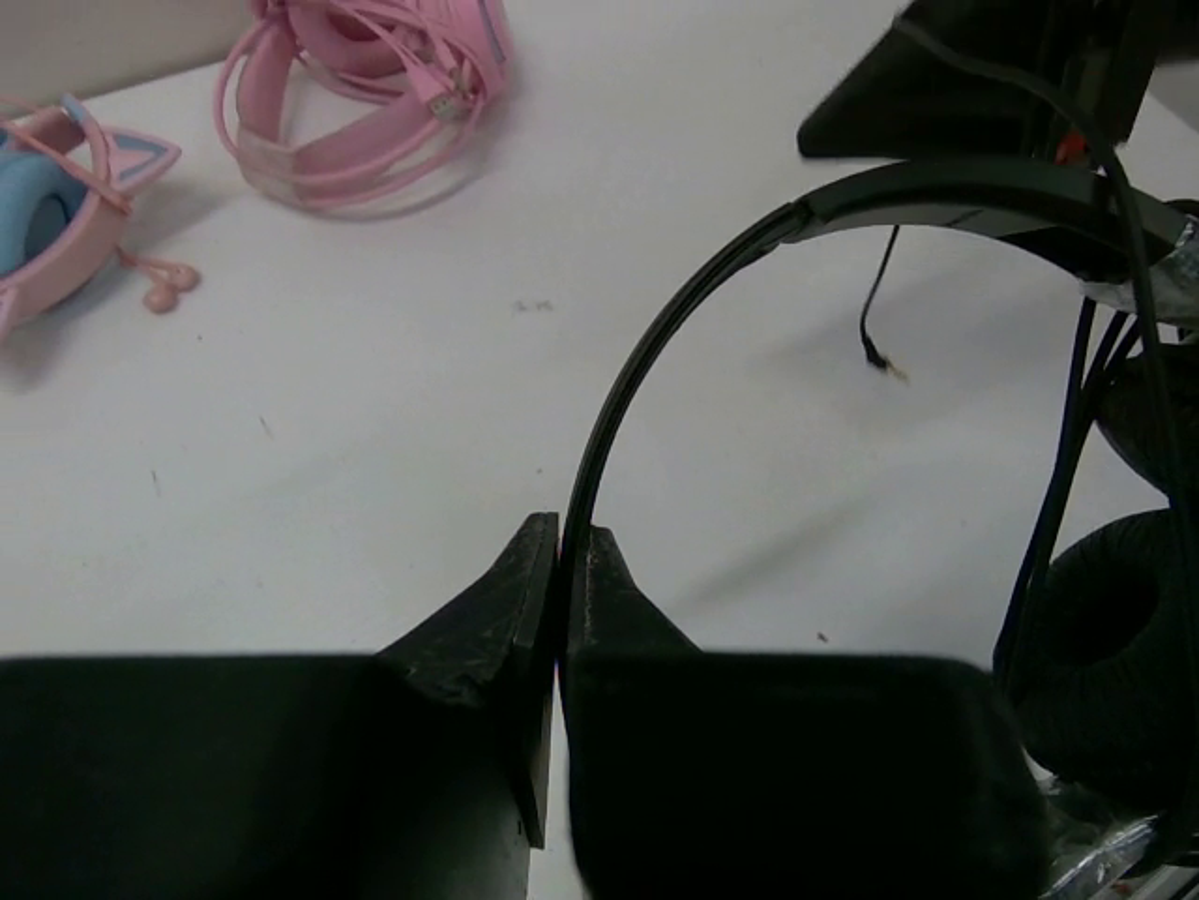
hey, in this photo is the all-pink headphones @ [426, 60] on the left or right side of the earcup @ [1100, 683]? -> Left
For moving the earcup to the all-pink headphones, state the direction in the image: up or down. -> Up
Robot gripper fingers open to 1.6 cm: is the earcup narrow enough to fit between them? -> Nope
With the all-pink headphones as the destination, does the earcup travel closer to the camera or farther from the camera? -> Farther
